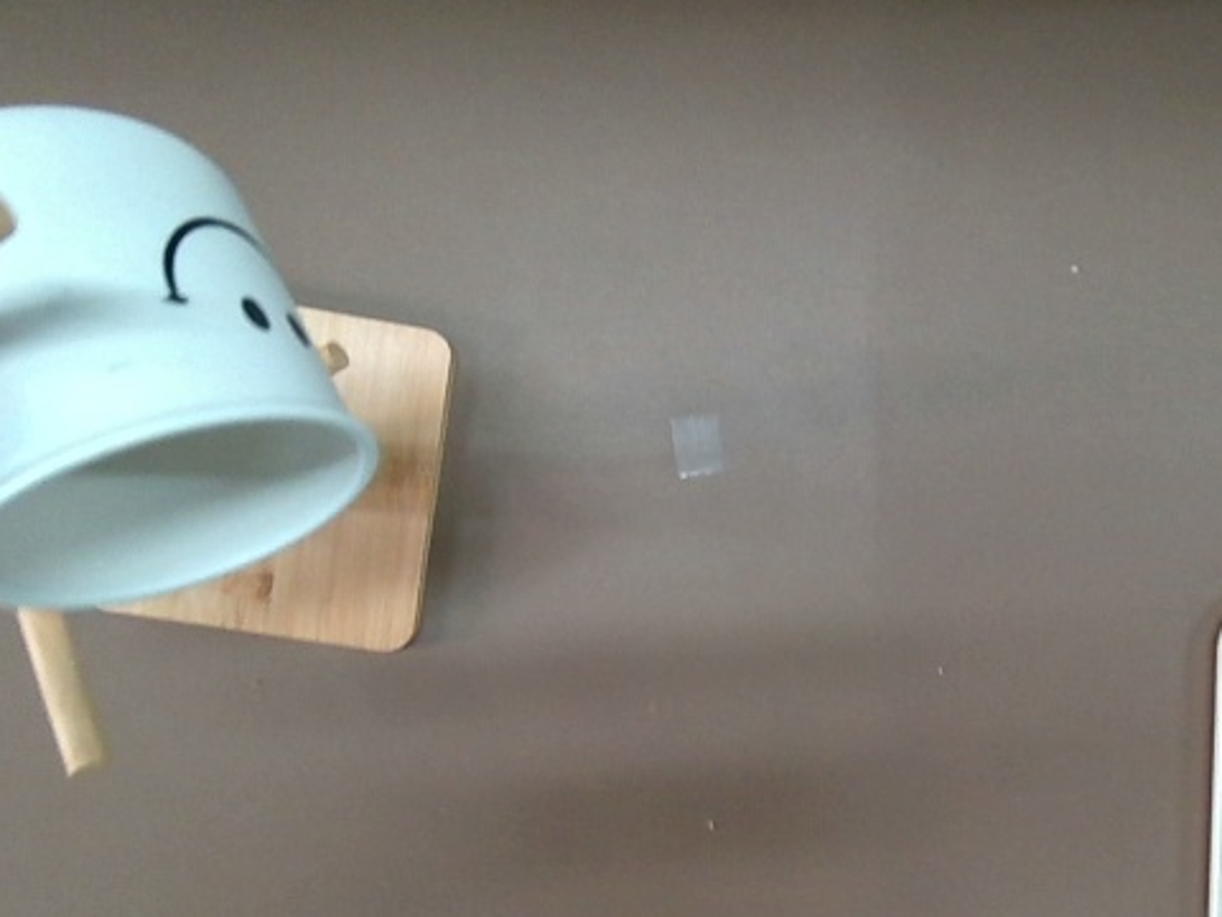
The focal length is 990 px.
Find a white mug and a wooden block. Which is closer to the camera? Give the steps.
White mug: at (128, 375), depth ≈ 20.1 cm
Wooden block: at (344, 587), depth ≈ 48.9 cm
Depths: 20.1 < 48.9
Closer to the camera: white mug
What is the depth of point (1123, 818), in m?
0.547
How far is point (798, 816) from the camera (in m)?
0.529
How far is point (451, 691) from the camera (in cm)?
50.5
